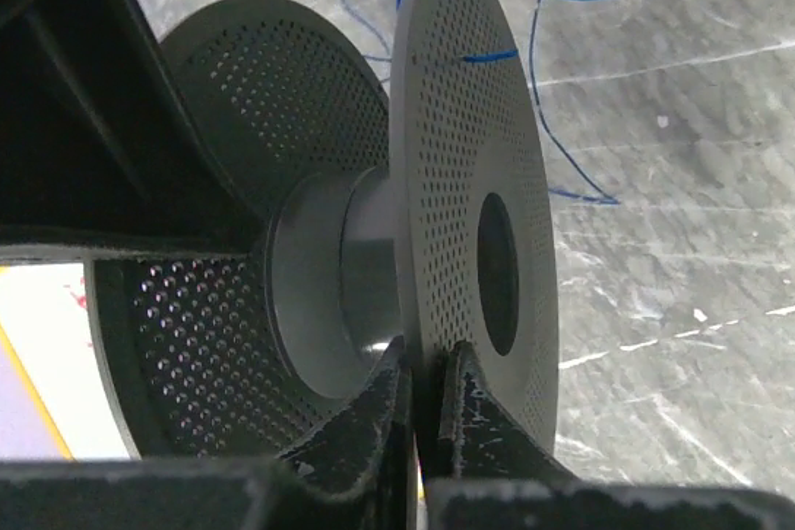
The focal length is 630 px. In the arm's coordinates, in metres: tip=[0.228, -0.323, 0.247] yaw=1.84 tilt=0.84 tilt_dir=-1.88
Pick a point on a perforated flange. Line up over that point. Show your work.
Perforated flange: pixel (450, 316)
Where the gripper would land: (786, 156)
Error right in the image: about 0.006 m, after correcting for the viewing angle (in raw pixels, the point is left of the landing spot)
Error up in the image: about 0.013 m, after correcting for the viewing angle (in raw pixels, the point is below the landing spot)
Image right, in the arm's axes = (cos(yaw), sin(yaw)) = (cos(1.84), sin(1.84)) = (-0.266, 0.964)
Image up, in the arm's axes = (-sin(yaw), cos(yaw)) = (-0.964, -0.266)
Move = error right * image right + error up * image up = 0.006 * (-0.266, 0.964) + 0.013 * (-0.964, -0.266) = (-0.014, 0.002) m
New position = tip + move = (0.228, -0.323) + (-0.014, 0.002) = (0.214, -0.321) m
Length of the move = sqrt((-0.014)^2 + 0.002^2) = 0.014 m
Lined up already (within 0.02 m)? 0.014 < 0.02, so yes
